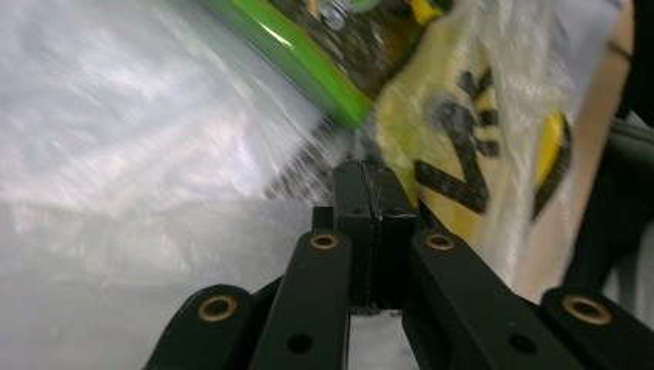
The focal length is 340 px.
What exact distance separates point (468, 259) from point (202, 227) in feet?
0.254

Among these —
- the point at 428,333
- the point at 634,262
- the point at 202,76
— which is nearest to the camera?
the point at 428,333

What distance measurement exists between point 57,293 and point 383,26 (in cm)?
14.1

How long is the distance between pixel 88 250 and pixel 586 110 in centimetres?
26.7

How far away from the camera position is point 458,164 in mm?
120

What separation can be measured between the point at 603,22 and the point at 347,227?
26.3 cm

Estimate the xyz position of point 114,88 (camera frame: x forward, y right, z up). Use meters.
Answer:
(0.106, -0.067, 0.031)

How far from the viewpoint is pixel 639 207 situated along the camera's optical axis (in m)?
0.257

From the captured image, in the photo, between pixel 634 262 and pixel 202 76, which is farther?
pixel 634 262

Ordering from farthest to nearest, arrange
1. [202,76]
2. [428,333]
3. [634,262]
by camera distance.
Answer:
[634,262]
[202,76]
[428,333]

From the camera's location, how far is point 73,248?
0.091 meters

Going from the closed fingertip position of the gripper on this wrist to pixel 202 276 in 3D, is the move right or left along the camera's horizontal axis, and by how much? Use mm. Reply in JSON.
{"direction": "left", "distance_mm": 48}

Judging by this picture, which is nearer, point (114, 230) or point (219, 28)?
point (114, 230)

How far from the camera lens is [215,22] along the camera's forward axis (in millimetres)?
122

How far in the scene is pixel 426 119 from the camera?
0.376ft

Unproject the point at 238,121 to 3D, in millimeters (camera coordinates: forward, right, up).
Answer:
(119, -32, 23)

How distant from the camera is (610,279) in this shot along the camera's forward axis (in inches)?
8.85

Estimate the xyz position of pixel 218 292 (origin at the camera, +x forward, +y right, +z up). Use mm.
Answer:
(63, -20, -20)

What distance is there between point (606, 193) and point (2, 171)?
337 mm

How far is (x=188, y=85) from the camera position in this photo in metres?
0.115

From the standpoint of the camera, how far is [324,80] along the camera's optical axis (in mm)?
123

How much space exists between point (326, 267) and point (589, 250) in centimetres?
23.8

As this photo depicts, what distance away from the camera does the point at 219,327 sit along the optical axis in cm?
5.5

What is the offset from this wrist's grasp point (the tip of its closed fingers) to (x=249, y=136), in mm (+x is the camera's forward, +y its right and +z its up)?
(8, -38, 19)

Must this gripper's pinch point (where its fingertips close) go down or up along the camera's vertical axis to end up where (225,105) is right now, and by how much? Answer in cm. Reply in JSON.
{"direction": "up", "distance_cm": 3.0}

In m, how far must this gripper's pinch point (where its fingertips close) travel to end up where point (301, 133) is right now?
0.033

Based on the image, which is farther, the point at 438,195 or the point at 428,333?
the point at 438,195
